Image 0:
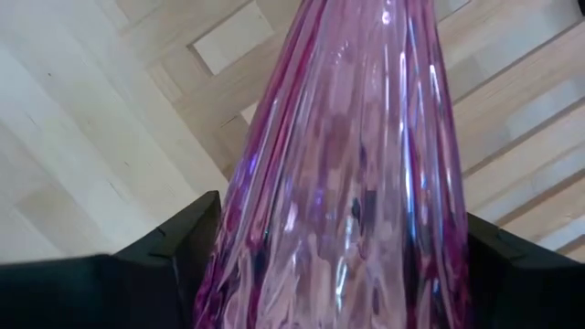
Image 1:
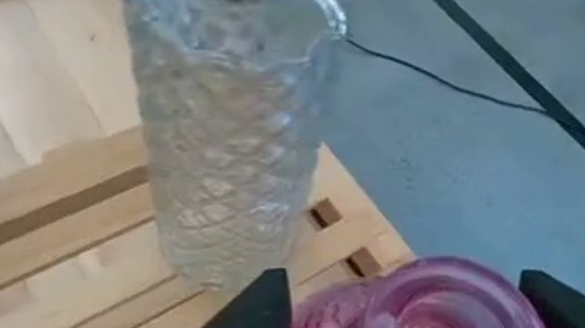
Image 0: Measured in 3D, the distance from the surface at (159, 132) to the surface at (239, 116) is 7.2 centimetres.
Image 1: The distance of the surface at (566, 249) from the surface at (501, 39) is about 79.6 centimetres.
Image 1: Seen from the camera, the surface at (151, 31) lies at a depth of 14.0 centimetres.
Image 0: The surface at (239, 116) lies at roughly 26.5 centimetres from the camera.
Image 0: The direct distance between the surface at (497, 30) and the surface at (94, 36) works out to 35.1 centimetres.
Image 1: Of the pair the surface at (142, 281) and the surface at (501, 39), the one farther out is the surface at (501, 39).
